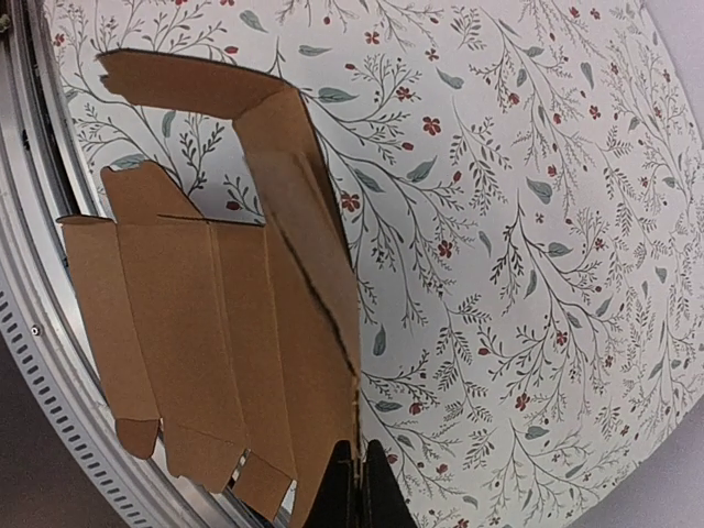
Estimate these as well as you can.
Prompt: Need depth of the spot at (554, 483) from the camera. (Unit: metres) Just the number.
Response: 0.357

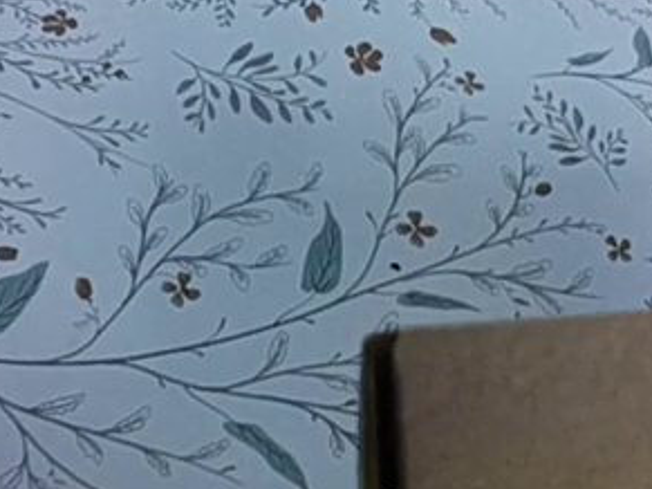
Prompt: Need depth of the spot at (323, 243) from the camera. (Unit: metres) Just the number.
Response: 0.269

